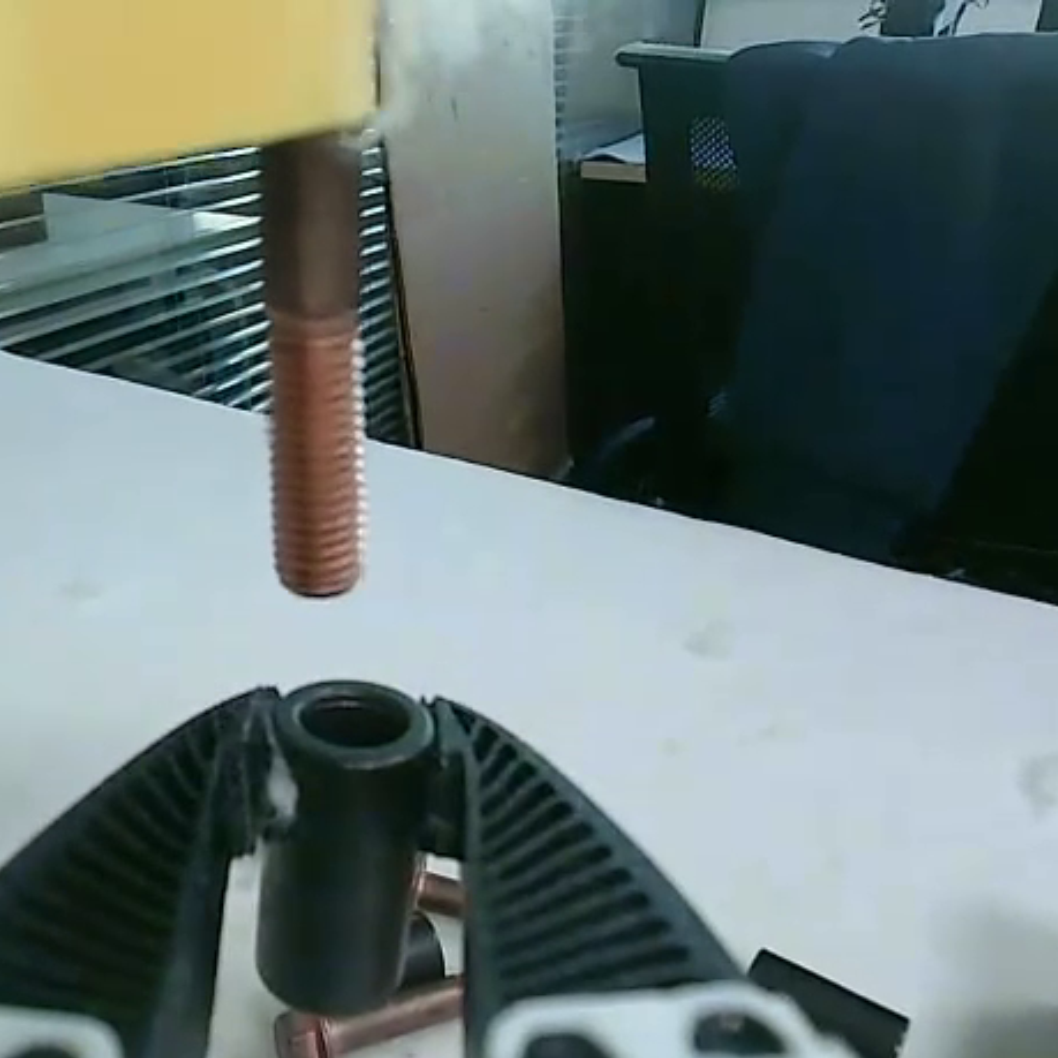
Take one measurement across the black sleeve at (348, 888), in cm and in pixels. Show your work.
Actual span ≈ 4.2 cm
Edges: (343, 1017), (357, 684)
Apparent span = √((357 - 343)² + (1017 - 684)²) = 333 px
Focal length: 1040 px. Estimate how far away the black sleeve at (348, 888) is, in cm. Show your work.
Distance from the camera = focal length × actual span / apparent span = 1040 × 4.2 / 333 = 13.1 cm
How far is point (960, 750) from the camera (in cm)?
33.6
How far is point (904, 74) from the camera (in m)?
0.495
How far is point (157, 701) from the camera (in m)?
0.363
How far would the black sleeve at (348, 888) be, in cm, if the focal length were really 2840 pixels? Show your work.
Distance from the camera = focal length × actual span / apparent span = 2840 × 4.2 / 333 = 35.8 cm
